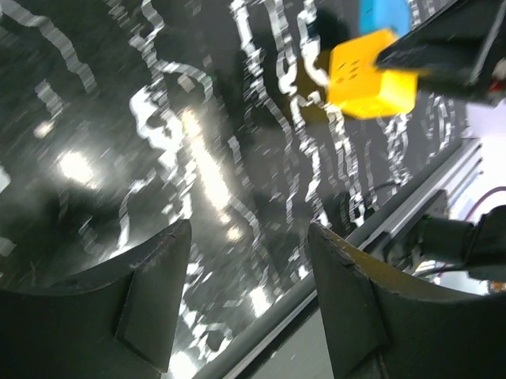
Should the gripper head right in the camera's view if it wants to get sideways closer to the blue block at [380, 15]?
yes
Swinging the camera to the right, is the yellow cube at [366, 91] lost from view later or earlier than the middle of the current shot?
later
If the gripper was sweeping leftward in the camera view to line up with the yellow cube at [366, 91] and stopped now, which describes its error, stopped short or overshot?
overshot
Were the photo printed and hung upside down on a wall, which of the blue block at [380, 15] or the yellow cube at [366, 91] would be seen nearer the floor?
the blue block
